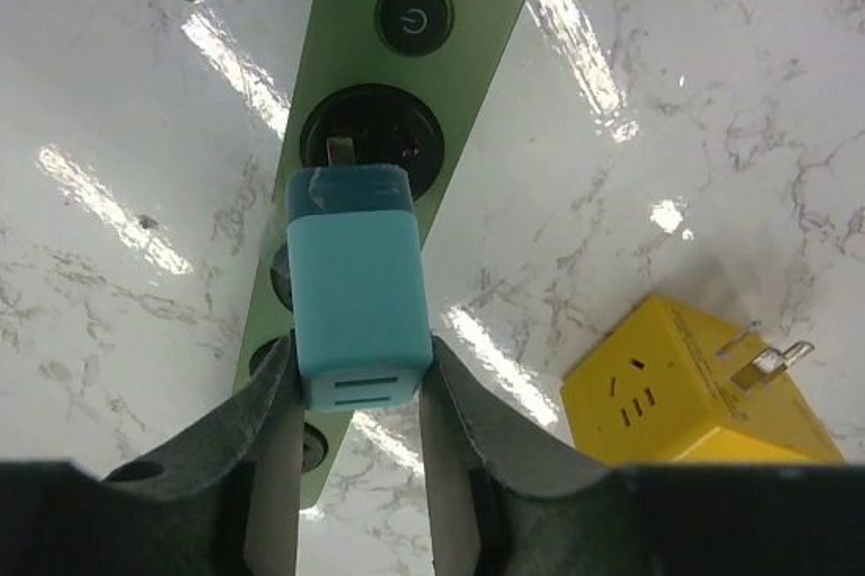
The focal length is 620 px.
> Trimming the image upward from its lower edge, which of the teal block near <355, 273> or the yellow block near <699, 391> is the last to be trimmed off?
the teal block
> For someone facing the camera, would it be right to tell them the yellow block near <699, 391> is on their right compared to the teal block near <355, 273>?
no
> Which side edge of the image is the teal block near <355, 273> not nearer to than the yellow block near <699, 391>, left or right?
right
